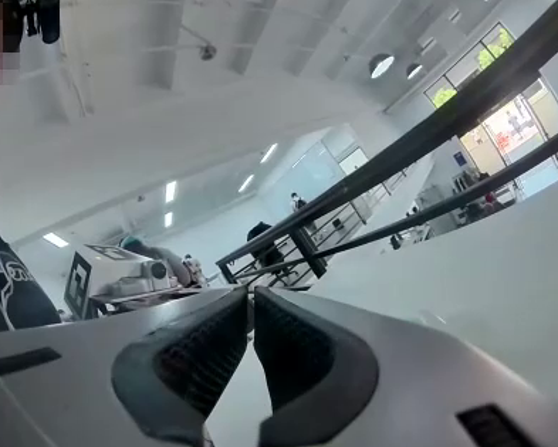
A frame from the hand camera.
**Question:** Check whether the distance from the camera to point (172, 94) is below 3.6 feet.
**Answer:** No

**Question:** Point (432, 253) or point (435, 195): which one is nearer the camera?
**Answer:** Point (432, 253)

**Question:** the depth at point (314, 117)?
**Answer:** 14.5 feet

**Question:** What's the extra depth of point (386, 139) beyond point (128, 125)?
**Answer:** 12.4 feet

